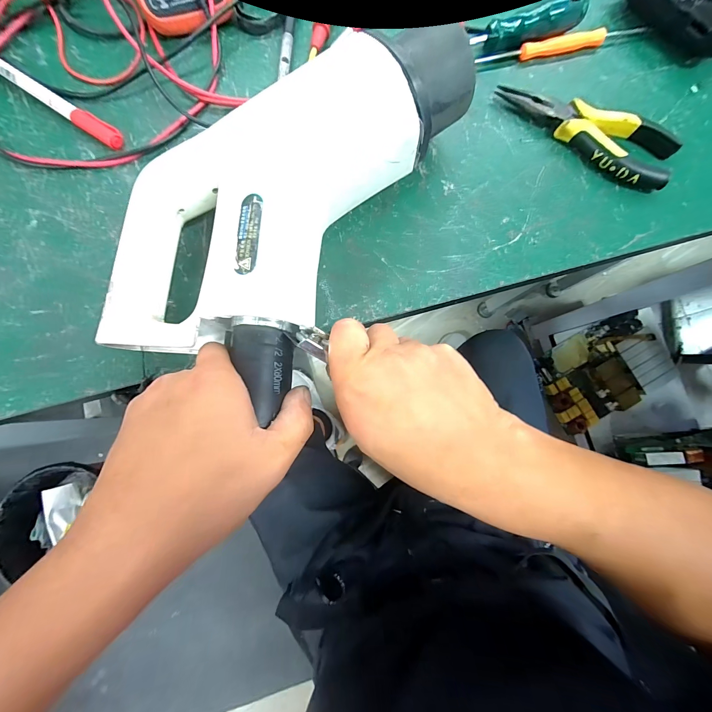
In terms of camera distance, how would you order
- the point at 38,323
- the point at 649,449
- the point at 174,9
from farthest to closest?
the point at 649,449, the point at 174,9, the point at 38,323

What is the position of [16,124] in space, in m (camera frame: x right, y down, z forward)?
(-0.279, -0.190, 0.255)

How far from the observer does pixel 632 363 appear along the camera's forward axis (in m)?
0.826

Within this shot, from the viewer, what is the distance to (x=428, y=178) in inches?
10.22

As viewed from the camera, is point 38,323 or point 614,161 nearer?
point 38,323

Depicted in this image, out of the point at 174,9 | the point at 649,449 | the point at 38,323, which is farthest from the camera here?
the point at 649,449

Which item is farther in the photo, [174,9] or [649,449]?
[649,449]

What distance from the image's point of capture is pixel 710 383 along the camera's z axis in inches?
42.69

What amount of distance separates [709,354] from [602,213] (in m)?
1.339

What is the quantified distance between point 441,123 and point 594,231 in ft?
0.510

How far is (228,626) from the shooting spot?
0.929 m

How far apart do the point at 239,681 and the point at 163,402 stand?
1.214 metres

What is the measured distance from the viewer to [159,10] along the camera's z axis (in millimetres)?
252

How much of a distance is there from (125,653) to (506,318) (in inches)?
62.72

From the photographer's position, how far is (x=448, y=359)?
0.177 m

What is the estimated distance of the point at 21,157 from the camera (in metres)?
0.250

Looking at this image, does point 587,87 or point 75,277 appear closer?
point 75,277

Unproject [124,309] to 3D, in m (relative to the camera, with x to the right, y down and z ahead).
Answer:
(-0.147, -0.030, 0.197)

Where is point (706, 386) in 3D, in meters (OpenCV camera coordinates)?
(1.243, 0.110, 1.101)

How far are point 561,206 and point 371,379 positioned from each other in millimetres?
238

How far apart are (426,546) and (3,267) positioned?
50.1 cm

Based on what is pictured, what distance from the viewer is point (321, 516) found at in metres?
0.432

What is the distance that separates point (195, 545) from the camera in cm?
13.1
